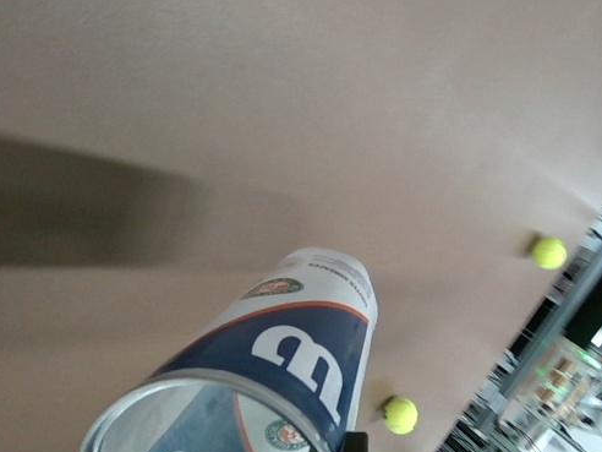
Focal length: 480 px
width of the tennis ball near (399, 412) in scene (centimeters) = 6.6
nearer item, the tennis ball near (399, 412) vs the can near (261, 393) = can
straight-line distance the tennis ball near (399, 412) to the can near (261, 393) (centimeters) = 77.4
